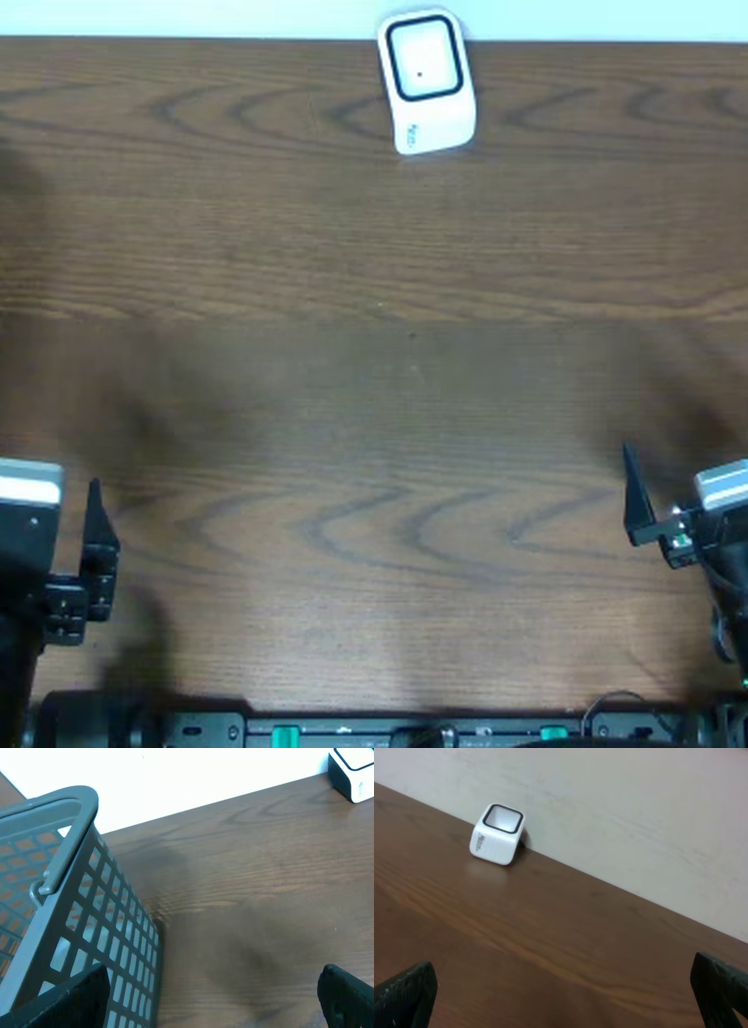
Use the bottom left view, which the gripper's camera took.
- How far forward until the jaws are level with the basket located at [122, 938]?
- The basket located at [122, 938]: 17.4 centimetres.
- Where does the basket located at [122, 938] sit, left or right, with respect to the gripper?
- Left.
